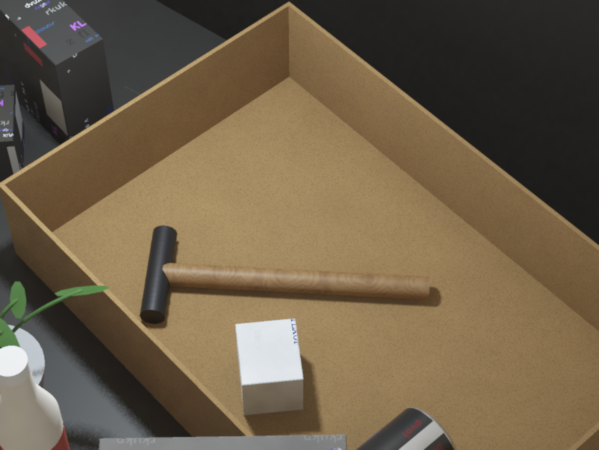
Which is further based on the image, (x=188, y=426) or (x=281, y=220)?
(x=281, y=220)

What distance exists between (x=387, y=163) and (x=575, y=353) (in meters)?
0.32

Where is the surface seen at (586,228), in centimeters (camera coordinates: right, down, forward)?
(36.1, 0.4, 181.1)

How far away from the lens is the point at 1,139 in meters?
1.57

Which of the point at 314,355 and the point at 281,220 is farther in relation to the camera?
the point at 281,220

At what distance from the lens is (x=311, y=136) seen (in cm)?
167.2

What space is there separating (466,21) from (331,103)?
0.617 ft

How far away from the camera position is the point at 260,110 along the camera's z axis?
66.79 inches

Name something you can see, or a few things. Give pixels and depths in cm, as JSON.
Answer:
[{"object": "box", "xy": [269, 367], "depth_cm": 141.3}]

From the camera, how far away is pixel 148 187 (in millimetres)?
1626

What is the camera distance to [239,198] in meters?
1.62

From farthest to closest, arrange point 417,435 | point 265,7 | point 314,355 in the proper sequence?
point 265,7, point 314,355, point 417,435

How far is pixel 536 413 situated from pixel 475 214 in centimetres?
23.9

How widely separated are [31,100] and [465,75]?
20.61 inches

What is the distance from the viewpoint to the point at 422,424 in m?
1.36

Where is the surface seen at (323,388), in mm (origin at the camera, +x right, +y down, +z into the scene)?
(24, 166, 1467)

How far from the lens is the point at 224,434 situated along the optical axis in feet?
4.43

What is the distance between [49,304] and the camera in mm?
1343
